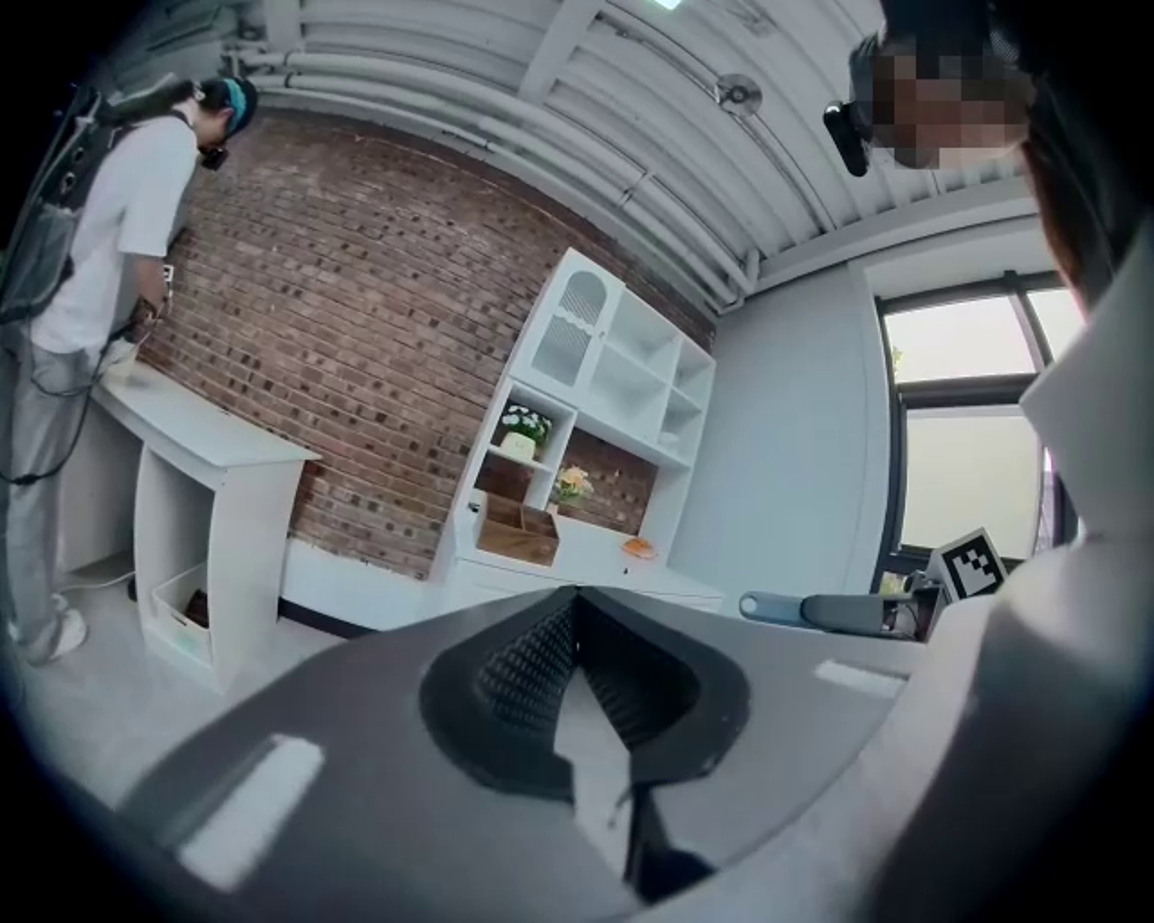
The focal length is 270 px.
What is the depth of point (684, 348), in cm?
137.4
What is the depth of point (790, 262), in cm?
131.4
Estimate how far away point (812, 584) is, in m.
0.904
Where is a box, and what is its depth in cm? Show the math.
Position in the image: (523, 534)
Edges: (484, 522), (558, 540)
Size in the image = √((558 − 484)² + (540 − 522)²) = 76 px
Physical size ≈ 18.1 cm
Depth = focal length × physical size / size in the image = 270 × 18.1 / 76 = 64.3 cm
